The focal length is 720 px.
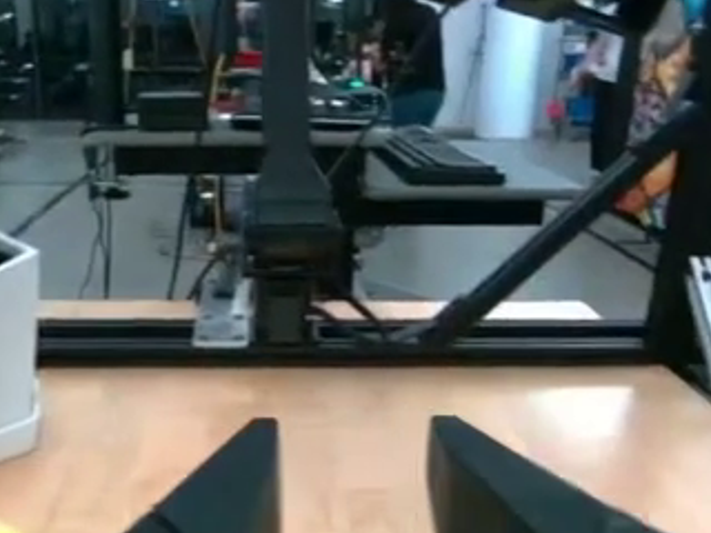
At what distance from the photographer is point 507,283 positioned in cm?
67.1

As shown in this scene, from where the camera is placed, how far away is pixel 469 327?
68.1cm

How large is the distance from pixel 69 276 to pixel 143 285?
389mm

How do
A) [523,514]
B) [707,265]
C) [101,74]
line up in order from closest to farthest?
[523,514], [707,265], [101,74]

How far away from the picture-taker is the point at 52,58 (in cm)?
444.4

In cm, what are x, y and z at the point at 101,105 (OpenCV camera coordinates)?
(-40.5, -25.5, 112.3)

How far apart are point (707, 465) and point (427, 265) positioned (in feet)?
9.569

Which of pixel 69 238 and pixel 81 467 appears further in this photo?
pixel 69 238

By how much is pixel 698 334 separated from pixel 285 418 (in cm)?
37.8

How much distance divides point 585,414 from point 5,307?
453mm

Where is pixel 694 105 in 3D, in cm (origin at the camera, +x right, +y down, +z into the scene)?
(28.2, -13.4, 64.5)

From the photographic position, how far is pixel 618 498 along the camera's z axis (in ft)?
1.608

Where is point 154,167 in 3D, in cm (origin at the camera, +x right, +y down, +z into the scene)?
(-31.5, -15.3, 110.7)

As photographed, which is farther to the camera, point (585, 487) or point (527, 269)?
point (527, 269)

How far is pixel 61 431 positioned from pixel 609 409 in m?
0.443

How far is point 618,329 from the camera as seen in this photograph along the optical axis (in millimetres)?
747

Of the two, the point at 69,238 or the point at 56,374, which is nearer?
the point at 56,374

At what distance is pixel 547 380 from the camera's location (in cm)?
65.8

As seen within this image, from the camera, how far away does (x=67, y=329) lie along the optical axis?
667 millimetres

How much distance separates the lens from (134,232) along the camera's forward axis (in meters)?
3.605

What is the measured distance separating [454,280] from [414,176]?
82.35 inches

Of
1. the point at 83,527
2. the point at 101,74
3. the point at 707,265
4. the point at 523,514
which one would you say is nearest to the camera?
the point at 523,514

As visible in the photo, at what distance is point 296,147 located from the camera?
2.071 ft
